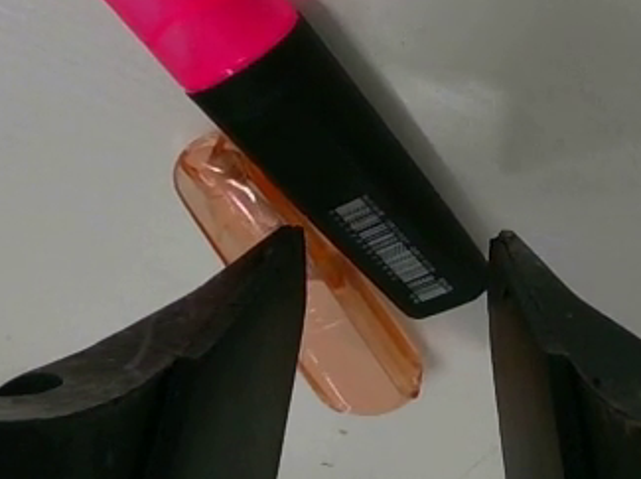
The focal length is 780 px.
Is the camera more than 260 mm away from the point at column 387, row 312? (Y/N)
N
How far into the scene is the point at column 133, row 351, counting from the camera? In millimeters, please.
92 mm
How far from the camera would you say the point at column 28, row 75 is? In millimeters, please.
166 mm
How far does the camera sit from the point at column 158, row 36? In millimeters, please.
134 mm
Estimate how far from the lens the point at column 618, row 336 is. In millimeters, please.
91 mm
Say which is nearer to the lens: the point at column 223, row 468 or the point at column 395, row 235.
the point at column 223, row 468
